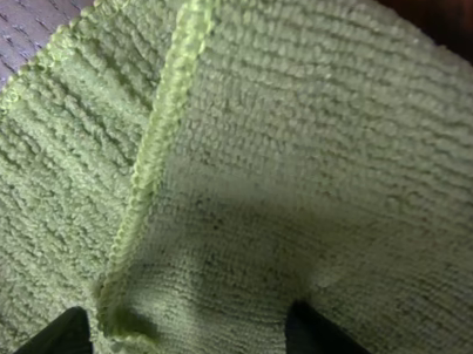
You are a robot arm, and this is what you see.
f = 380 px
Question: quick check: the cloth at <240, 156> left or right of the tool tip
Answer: right

